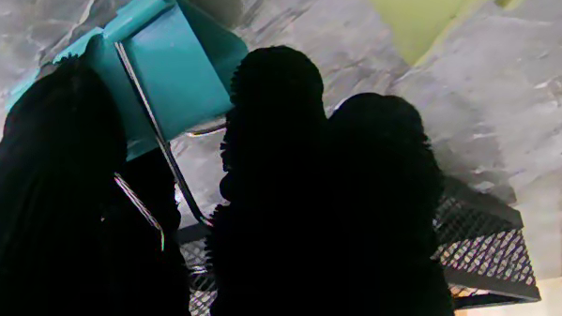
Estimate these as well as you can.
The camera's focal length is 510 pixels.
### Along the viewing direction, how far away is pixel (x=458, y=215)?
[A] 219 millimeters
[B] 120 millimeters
A

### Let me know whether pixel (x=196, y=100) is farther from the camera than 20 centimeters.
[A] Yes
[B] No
B

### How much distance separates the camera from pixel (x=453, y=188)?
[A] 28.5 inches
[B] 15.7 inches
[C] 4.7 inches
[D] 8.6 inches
D

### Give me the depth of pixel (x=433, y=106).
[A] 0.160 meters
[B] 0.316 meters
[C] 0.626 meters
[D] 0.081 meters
A

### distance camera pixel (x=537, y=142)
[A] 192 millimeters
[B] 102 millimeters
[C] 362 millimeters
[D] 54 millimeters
A

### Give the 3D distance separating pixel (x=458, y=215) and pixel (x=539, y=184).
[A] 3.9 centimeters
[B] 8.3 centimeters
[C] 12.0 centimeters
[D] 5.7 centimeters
A

